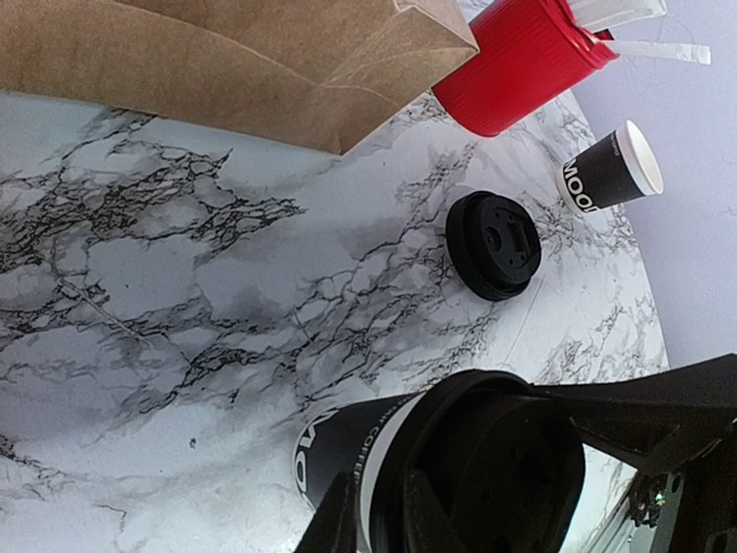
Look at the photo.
Input: Using column numbers that increase to the right, is the column of the cup the bigger number compared with the black lid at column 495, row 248?
Output: yes
Input: Which way should a wrist camera swing, left or right, to re-center its view from the cup to the black lid?
Output: left
